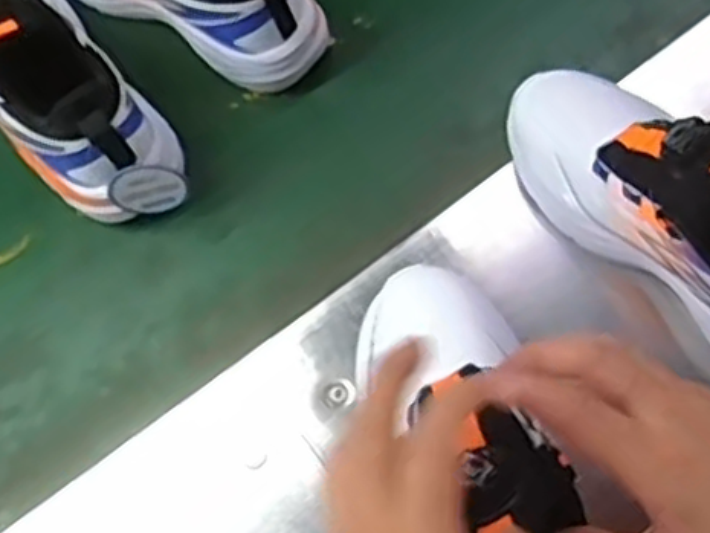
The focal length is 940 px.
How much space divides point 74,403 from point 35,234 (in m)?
0.128

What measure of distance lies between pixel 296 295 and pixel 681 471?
31.4 cm

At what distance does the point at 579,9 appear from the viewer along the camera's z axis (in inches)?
26.14

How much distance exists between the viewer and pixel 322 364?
591 millimetres

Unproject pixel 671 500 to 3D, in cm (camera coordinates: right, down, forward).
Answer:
(13.2, 9.9, 37.9)

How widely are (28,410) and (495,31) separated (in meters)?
0.404

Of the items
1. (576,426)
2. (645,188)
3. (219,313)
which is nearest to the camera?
(576,426)

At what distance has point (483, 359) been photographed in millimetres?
501

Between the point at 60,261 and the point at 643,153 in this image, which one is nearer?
the point at 643,153

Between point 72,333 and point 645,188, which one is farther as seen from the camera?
point 72,333

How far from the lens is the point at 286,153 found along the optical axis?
2.252 ft

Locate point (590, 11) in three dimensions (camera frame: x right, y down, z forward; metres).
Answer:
(0.169, -0.184, 0.662)

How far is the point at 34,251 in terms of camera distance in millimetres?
695

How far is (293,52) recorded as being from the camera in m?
0.671

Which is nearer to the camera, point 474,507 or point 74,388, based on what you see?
point 474,507

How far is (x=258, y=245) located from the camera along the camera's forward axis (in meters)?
0.656

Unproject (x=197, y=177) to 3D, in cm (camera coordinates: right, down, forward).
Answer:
(-10.4, -6.1, 68.6)

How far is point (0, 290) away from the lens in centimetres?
68.8

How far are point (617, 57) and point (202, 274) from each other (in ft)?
1.061

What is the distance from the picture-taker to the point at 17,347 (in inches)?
26.32

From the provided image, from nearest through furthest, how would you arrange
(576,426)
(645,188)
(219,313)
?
1. (576,426)
2. (645,188)
3. (219,313)

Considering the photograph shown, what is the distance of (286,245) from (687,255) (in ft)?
0.932

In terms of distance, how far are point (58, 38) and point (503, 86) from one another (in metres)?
0.285
